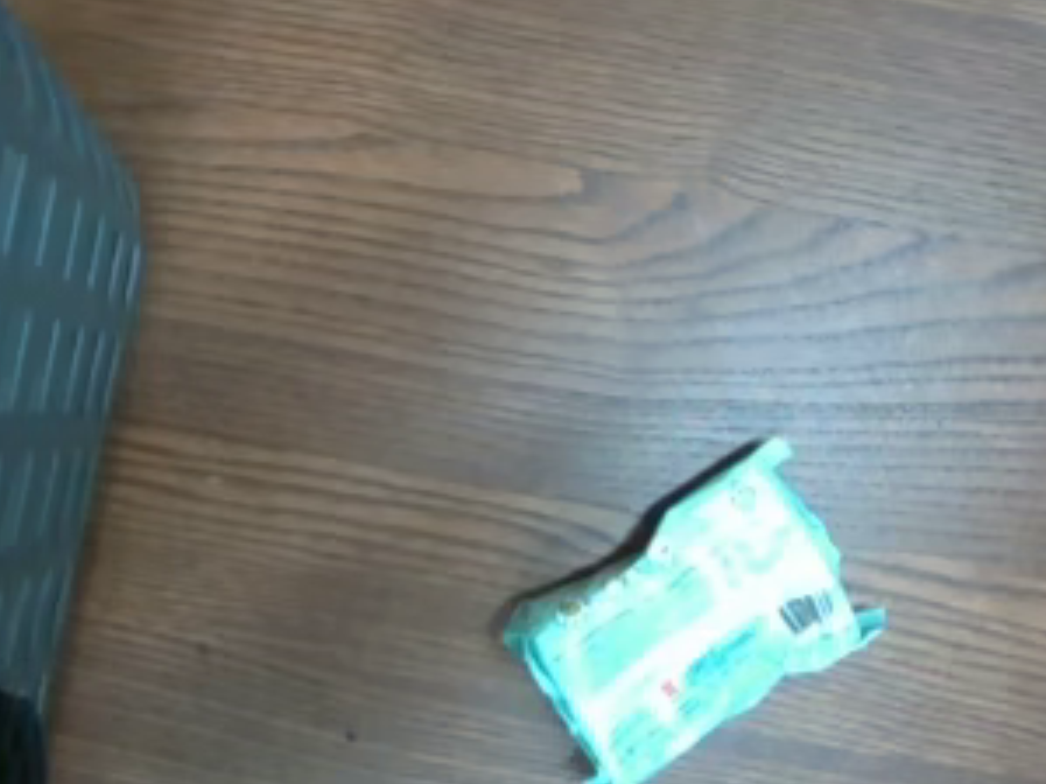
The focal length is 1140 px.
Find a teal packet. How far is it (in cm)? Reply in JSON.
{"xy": [666, 638], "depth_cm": 38.5}
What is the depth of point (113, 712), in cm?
40.2
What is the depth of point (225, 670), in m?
0.405
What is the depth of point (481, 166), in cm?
42.7
